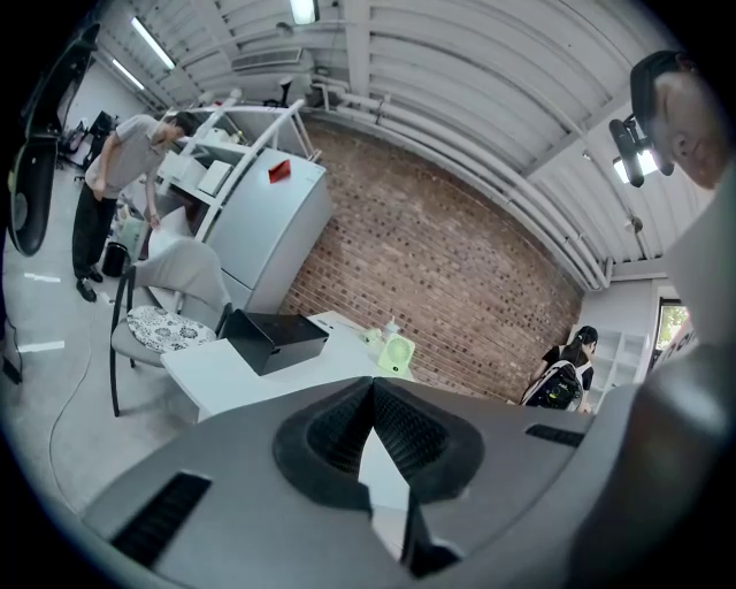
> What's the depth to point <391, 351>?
Approximately 0.750 metres.
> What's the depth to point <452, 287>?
Approximately 1.542 metres.
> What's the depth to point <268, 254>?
Approximately 0.911 metres.
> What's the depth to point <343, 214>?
Approximately 1.533 metres.
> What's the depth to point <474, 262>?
Approximately 1.548 metres.
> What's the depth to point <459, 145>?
Approximately 1.233 metres.
